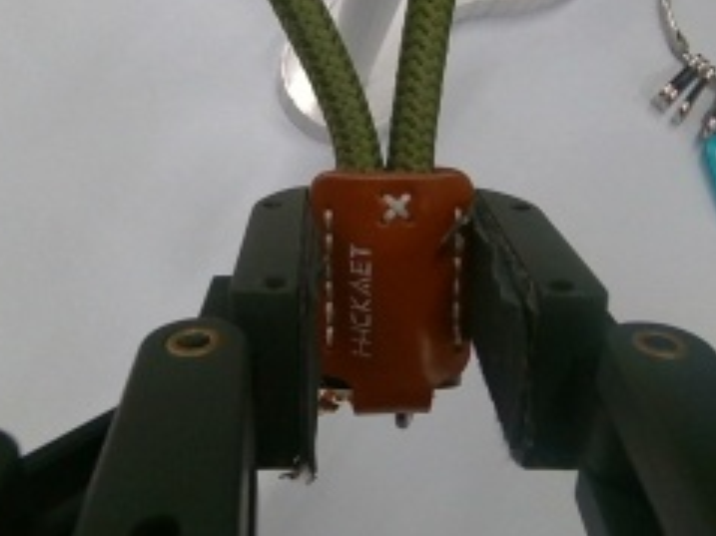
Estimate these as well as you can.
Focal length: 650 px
<question>Let me know the depth of the spot at pixel column 384, row 462. Give it in centimeters.</question>
<answer>approximately 27.0 cm</answer>
<question>Range to the spot at pixel column 525, row 19 (centimeters)?</question>
<answer>approximately 32.1 cm</answer>
<question>Is the gap between the camera and the spot at pixel column 456, row 58 smaller than 10 cm? Answer yes or no.</question>
<answer>no</answer>
<question>How far does the camera sit from the spot at pixel column 399, row 387 (centimeters)?</question>
<answer>approximately 10.9 cm</answer>
